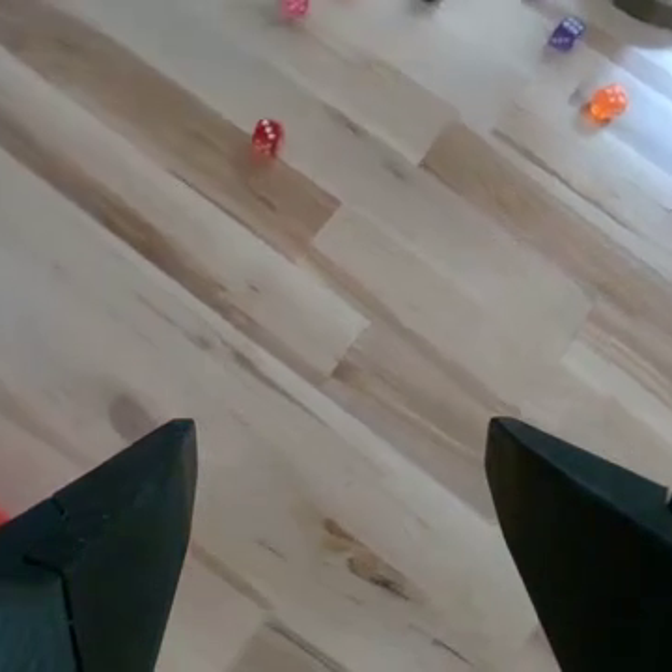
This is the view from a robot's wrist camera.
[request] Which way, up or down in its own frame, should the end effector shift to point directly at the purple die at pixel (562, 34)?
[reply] up
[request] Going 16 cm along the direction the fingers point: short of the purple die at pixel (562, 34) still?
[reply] yes
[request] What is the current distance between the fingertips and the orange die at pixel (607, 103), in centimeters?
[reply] 33 cm
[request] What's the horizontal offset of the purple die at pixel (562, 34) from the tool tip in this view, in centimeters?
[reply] right 15 cm
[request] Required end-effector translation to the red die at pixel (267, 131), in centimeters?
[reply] left 2 cm, up 4 cm and forward 24 cm
